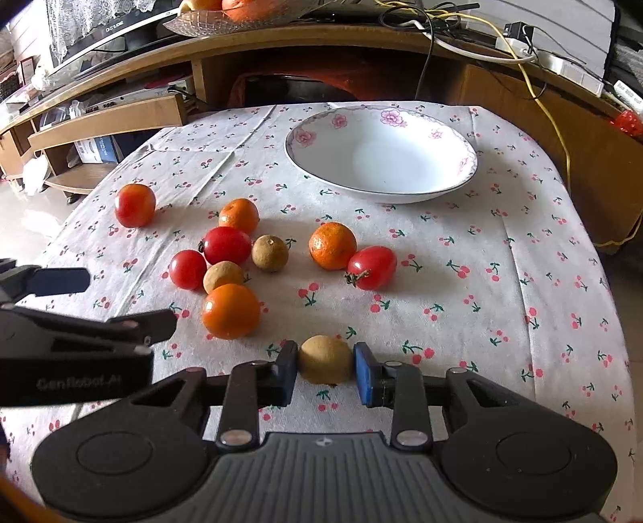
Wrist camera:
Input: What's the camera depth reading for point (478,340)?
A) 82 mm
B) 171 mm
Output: B)
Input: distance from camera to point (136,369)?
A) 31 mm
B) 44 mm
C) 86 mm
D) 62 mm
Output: C)
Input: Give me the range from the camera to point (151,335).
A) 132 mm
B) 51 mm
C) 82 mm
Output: A)
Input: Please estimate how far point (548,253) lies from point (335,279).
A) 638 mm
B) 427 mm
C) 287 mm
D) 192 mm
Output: D)
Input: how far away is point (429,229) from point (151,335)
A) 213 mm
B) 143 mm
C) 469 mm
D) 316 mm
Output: A)
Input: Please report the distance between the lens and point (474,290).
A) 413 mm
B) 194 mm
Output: B)
